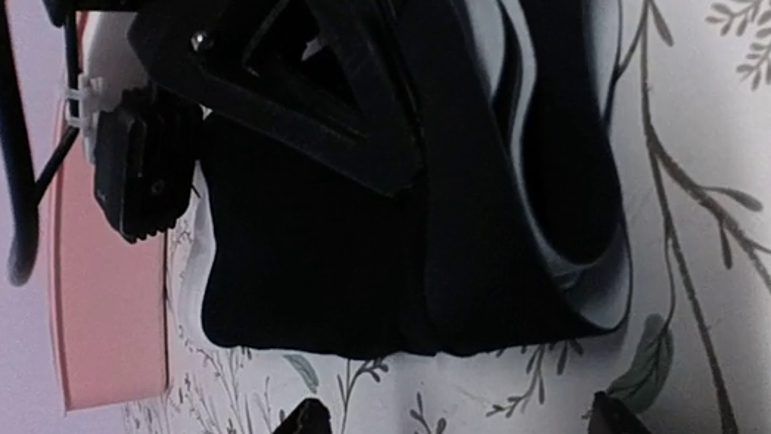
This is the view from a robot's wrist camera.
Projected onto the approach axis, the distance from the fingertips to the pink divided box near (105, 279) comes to 5.8 inches.
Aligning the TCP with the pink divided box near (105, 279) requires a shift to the left.
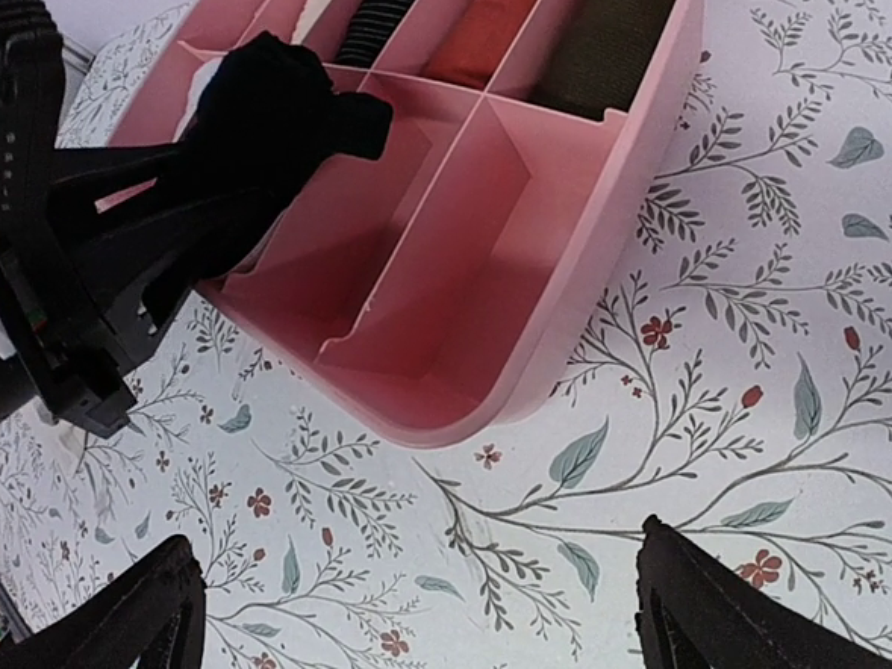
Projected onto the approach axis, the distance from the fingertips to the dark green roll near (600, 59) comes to 5.2 inches.
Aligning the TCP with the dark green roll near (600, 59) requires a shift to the right.
